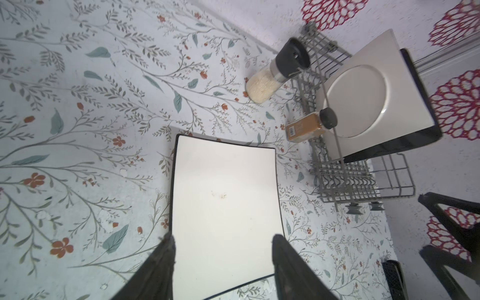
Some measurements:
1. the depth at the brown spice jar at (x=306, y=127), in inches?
The brown spice jar at (x=306, y=127) sits about 15.1 inches away.
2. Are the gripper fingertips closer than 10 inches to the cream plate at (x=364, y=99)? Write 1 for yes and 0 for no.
0
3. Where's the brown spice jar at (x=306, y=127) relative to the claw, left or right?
Looks like right.
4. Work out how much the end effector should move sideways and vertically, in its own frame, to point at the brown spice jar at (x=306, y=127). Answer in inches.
To line the gripper up with the brown spice jar at (x=306, y=127) in its own frame, it should move 7.5 inches right and 1.7 inches down.
